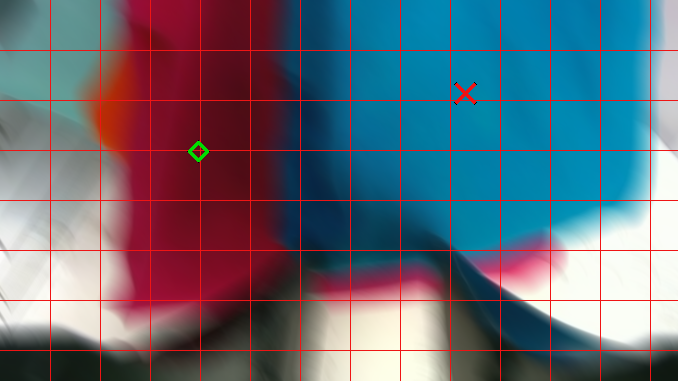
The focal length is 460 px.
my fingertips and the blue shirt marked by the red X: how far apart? Approximately 61 millimetres.
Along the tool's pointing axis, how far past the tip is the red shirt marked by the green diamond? Approximately 24 millimetres.
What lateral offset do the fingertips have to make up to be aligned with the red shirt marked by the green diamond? 56 millimetres left.
